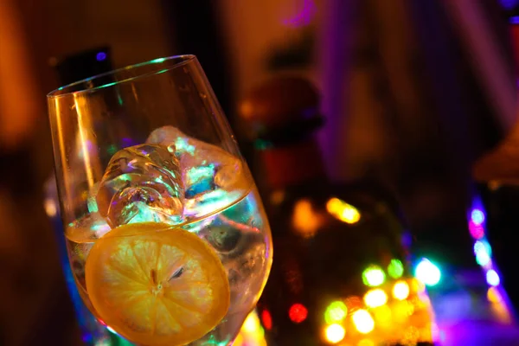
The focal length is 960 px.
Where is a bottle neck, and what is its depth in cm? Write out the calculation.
Location: (292, 163)
Endpoints: (263, 169), (322, 158)
Apparent size = sqrt((322 - 263)^2 + (169 - 158)^2) = 60 px
True size ≈ 3.2 cm
Depth = focal length * true size / apparent size = 960 * 3.2 / 60 = 51.2 cm
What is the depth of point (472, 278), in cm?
51.7
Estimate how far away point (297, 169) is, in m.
0.513
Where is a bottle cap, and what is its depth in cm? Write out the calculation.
Location: (281, 111)
Endpoints: (242, 121), (318, 99)
Apparent size = sqrt((318 - 242)^2 + (121 - 99)^2) = 79 px
True size ≈ 4.1 cm
Depth = focal length * true size / apparent size = 960 * 4.1 / 79 = 49.8 cm
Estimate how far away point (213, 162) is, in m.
0.428
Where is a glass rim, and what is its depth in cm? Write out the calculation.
Location: (114, 72)
Endpoints: (47, 96), (195, 56)
Apparent size = sqrt((195 - 47)^2 + (96 - 56)^2) = 153 px
True size ≈ 6.8 cm
Depth = focal length * true size / apparent size = 960 * 6.8 / 153 = 42.7 cm
